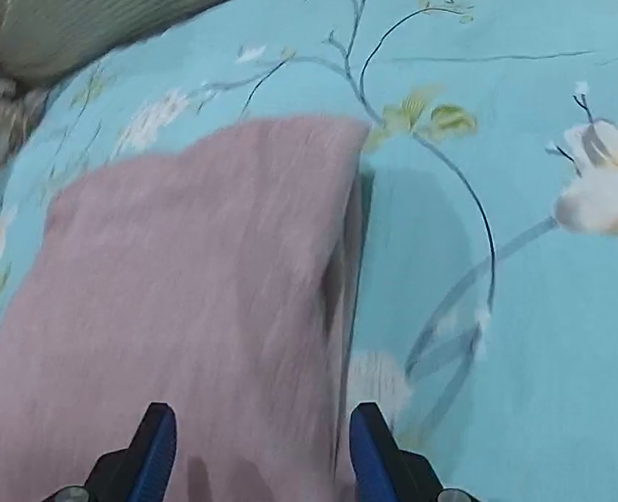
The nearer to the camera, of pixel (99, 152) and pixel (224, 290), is pixel (224, 290).
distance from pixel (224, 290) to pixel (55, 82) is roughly 58.5 cm
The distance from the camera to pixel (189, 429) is 14.0 cm.
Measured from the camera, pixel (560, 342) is 15.7 cm away.
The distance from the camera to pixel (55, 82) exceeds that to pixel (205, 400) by 42.4 cm.
